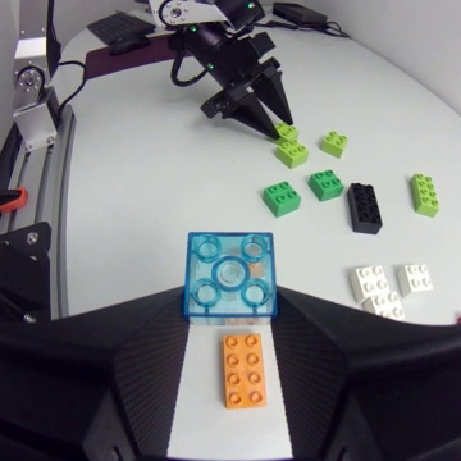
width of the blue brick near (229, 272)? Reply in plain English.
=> Maybe 0.03 m.
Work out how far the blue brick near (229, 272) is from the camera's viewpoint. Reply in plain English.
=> I'd estimate 0.11 m.
